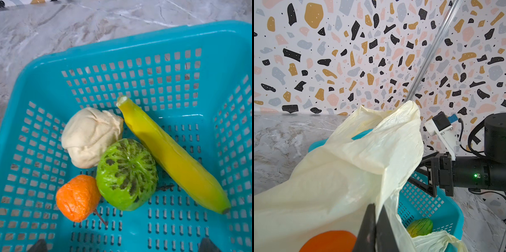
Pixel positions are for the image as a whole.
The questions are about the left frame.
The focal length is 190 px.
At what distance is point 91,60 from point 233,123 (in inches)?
6.55

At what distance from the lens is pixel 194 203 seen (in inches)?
8.68

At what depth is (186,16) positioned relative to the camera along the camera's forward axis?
357 millimetres

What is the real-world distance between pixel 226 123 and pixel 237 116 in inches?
0.85

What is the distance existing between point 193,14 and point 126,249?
0.370 meters

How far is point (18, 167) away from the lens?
0.672 ft

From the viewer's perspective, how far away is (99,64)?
227 millimetres

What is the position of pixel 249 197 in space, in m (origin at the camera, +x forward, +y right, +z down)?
(0.161, 0.107, 0.058)

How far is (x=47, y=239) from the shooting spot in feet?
0.715

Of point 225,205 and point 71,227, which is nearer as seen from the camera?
point 225,205

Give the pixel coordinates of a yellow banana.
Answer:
(173, 154)

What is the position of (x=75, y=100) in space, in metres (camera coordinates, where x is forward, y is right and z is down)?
(0.272, -0.072, -0.033)

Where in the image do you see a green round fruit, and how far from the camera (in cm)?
[126, 174], 18.3 cm

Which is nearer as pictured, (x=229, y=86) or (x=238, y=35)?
(x=238, y=35)

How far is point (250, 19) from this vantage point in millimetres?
318

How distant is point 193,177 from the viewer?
0.193 metres

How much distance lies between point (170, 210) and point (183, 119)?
4.57 inches

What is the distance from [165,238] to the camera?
0.208 meters

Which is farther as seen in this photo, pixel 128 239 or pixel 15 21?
pixel 15 21

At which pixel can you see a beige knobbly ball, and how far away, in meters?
[91,136], 0.223 meters
